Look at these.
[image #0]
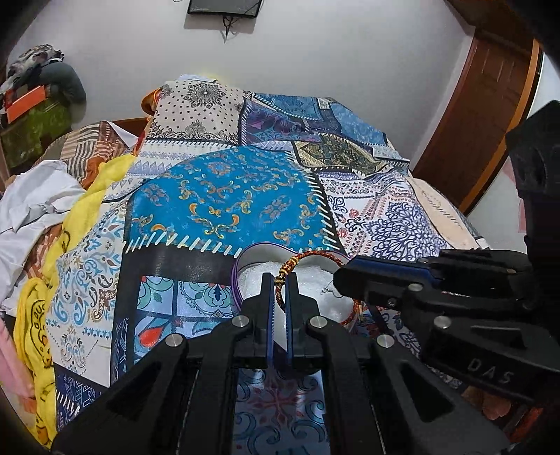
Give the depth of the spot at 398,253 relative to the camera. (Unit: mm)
~190 mm

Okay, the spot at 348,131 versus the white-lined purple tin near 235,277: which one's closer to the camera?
The white-lined purple tin near 235,277

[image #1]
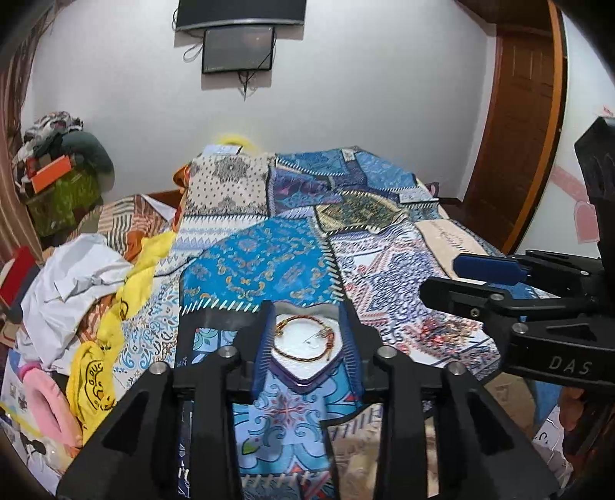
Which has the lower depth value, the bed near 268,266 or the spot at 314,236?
The bed near 268,266

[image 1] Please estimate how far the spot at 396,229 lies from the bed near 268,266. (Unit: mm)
~227 mm

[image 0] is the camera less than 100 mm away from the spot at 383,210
Nope

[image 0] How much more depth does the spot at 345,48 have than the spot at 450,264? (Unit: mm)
~945 mm

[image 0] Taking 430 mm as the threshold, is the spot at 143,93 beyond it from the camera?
Yep

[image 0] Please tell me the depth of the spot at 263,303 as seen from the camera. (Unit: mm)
~93 mm

